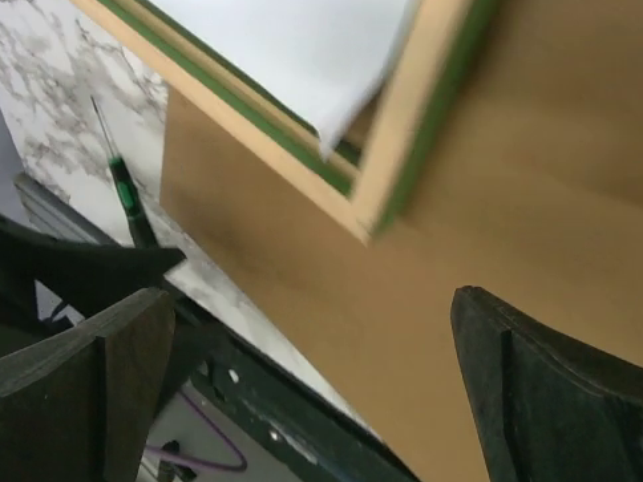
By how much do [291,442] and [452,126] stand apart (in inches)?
13.57

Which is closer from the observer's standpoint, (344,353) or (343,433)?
(344,353)

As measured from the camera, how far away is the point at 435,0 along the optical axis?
15.1 cm

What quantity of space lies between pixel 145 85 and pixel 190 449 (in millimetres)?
527

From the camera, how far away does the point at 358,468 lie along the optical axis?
1.309ft

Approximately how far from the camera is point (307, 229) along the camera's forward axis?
0.942 ft

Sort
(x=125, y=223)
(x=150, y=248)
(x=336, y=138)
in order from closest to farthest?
(x=336, y=138), (x=150, y=248), (x=125, y=223)

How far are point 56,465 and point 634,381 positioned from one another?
3.69 inches

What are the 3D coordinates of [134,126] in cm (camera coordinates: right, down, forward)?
(-13.4, -8.2, 37.4)

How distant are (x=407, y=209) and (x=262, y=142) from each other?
0.07 m

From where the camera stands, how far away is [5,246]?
309mm

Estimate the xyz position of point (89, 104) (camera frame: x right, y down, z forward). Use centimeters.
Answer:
(-18.2, -10.8, 40.9)

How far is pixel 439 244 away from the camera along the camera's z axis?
0.23 metres

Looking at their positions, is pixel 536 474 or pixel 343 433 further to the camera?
pixel 343 433

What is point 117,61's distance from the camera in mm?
346

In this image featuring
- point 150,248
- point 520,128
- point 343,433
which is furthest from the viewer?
point 343,433

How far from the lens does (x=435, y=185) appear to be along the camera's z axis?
0.697ft

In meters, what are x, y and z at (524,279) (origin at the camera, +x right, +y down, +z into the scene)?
(0.080, 0.015, 0.205)

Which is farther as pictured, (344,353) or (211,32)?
(344,353)

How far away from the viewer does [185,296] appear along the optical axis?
473 millimetres

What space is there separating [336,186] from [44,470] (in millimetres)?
156

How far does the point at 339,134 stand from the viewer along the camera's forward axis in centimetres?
23.0

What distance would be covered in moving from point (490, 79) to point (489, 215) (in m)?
0.05
